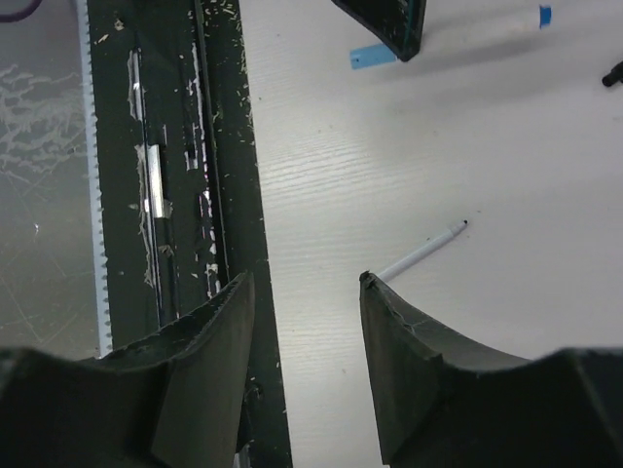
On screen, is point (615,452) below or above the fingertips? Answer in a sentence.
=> In the shot, point (615,452) is below the fingertips.
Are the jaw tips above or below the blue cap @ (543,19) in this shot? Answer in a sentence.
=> In the shot, the jaw tips are below the blue cap @ (543,19).
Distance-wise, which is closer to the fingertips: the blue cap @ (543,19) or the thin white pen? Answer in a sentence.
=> The thin white pen — that one's closer.
